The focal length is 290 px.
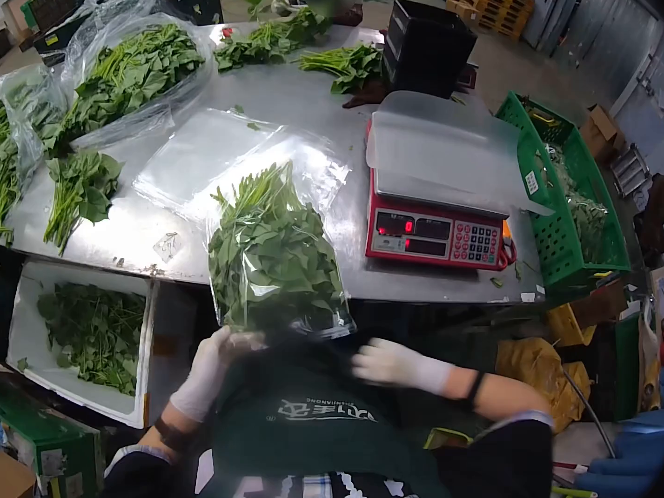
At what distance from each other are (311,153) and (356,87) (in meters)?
0.29

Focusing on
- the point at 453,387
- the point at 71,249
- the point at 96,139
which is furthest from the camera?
the point at 96,139

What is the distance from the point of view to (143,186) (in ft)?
1.81

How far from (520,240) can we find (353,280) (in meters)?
0.46

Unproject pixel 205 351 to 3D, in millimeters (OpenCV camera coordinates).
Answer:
(-183, 156, 377)

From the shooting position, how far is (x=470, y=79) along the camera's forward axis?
0.80 metres

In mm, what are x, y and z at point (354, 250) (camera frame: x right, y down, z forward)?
(44, 4, 557)

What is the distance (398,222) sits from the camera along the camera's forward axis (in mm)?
517

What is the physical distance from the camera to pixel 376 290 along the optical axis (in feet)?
1.71

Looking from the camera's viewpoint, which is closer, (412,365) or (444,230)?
(412,365)

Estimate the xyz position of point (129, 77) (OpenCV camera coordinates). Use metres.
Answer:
(-0.576, -0.512, 0.571)

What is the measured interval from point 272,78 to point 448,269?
0.72 metres

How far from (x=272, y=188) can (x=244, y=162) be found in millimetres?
143

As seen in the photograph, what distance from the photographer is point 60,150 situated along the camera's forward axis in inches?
21.81

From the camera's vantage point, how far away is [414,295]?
527mm

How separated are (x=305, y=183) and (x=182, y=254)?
0.949 ft

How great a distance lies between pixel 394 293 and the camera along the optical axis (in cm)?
52.0

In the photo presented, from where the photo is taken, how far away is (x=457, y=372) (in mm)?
419

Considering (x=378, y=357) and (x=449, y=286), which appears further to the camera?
(x=449, y=286)

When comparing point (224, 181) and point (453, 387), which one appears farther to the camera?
point (224, 181)

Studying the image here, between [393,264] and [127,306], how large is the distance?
96.5cm

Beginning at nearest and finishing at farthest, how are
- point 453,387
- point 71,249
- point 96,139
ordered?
point 453,387 < point 71,249 < point 96,139

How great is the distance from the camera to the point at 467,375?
41.1 centimetres
